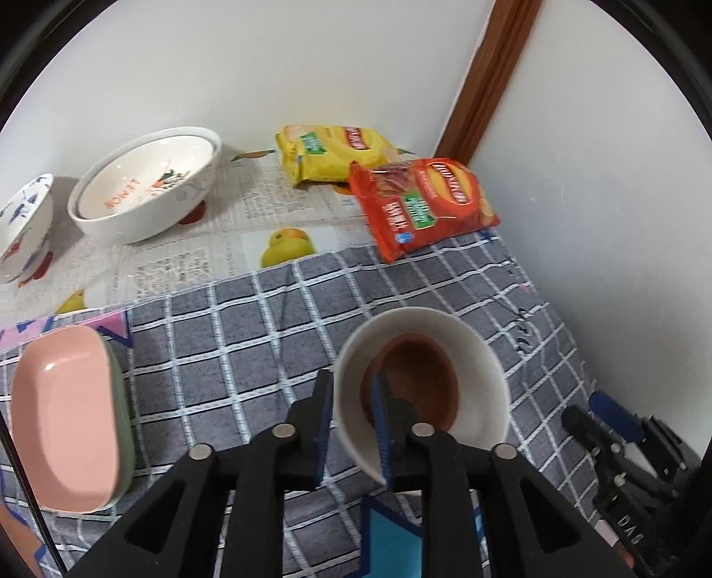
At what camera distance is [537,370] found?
245 mm

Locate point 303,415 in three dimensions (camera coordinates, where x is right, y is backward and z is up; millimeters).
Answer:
(-16, -86, -35)

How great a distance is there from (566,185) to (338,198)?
1.219ft

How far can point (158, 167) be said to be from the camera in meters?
0.263

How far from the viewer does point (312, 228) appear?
0.279m

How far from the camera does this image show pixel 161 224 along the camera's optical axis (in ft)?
0.686

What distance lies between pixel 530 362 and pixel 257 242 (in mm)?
301

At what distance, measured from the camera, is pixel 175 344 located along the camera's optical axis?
0.185 meters

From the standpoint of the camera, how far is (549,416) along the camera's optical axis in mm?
217

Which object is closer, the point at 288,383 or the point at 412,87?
the point at 288,383

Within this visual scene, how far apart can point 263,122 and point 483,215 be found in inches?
13.36

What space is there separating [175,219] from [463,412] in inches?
12.08

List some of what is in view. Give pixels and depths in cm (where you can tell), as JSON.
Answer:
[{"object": "brown dish", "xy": [418, 378], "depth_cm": 18.1}, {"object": "grey checked cloth", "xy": [222, 355], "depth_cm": 19.2}, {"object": "pink dish", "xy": [66, 413]}, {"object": "blue-patterned bowl", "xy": [22, 231]}, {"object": "yellow chip bag", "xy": [329, 150], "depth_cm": 29.4}, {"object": "white bowl", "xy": [481, 378], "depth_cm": 17.6}]

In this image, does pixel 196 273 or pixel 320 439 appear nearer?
pixel 320 439

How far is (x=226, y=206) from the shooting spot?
27.7cm

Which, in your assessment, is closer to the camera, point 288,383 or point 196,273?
point 288,383

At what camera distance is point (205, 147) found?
0.252 m

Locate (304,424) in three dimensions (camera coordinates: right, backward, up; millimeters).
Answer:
(-15, -81, -37)
